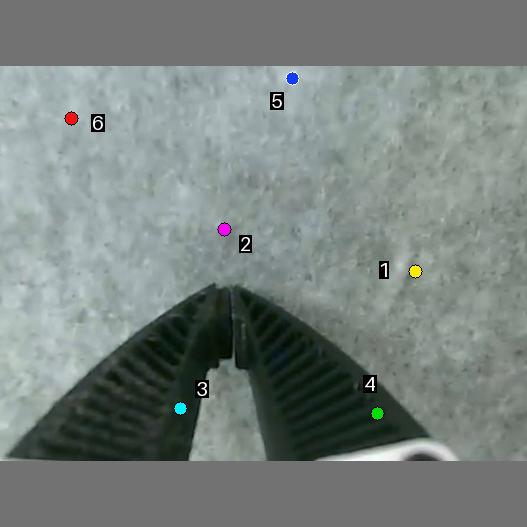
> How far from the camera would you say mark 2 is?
12.1 centimetres
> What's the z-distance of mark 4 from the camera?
9.2 centimetres
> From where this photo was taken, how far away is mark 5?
11.5 centimetres
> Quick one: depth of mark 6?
11.1 centimetres
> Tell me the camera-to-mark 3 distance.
9.7 centimetres
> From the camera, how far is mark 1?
12.9 centimetres
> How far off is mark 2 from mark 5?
3.7 centimetres
